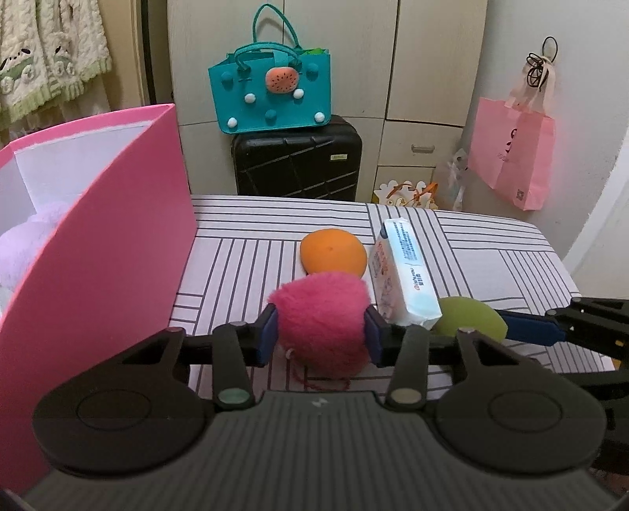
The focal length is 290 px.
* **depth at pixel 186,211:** 8.0 inches
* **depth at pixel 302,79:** 25.2 inches
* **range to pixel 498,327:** 5.6 inches
